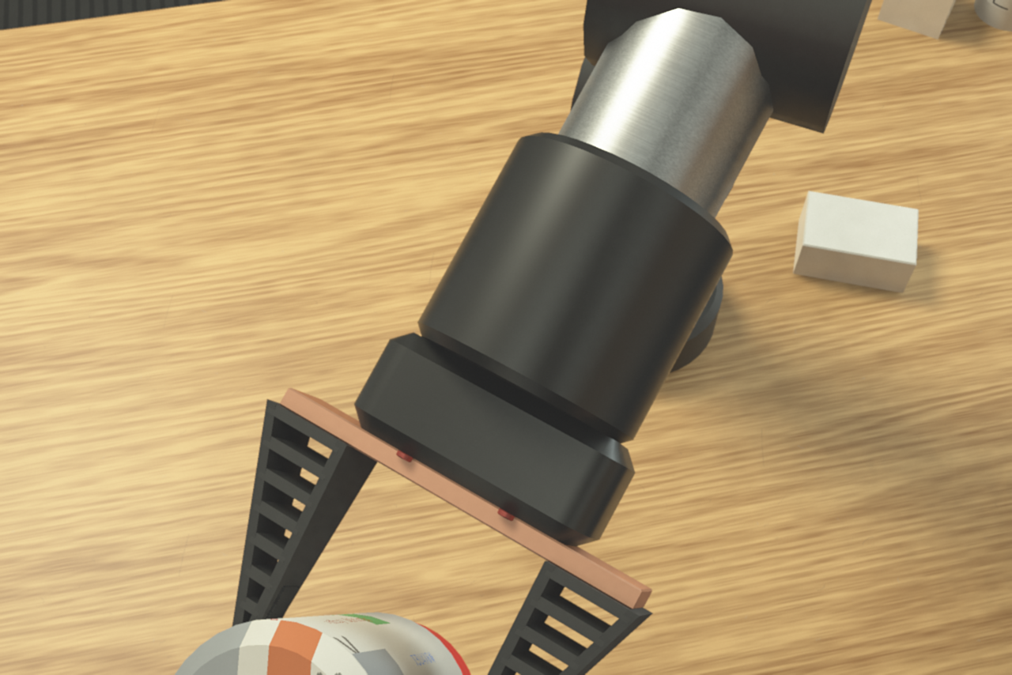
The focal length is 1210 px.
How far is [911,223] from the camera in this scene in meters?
0.686

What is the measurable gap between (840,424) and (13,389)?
44.6 cm

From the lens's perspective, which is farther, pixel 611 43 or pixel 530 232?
pixel 611 43

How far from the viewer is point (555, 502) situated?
1.064 feet

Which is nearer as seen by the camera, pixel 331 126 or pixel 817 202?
pixel 817 202

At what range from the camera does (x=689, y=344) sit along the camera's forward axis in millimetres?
641

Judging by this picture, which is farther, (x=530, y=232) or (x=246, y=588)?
(x=246, y=588)

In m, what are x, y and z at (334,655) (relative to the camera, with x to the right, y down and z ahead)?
(-0.042, 0.079, 0.299)

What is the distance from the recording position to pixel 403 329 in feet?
2.221

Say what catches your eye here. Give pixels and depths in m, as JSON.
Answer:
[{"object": "box", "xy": [856, 242], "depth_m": 0.678}]

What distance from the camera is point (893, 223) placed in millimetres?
686

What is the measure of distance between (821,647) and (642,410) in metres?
0.295

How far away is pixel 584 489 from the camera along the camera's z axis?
0.324 meters

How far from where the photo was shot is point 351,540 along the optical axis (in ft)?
1.987

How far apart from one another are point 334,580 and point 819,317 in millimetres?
307

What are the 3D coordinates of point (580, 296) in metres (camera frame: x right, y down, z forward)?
(0.020, -0.011, 0.316)

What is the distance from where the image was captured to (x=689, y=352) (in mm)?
650

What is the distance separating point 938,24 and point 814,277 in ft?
0.754
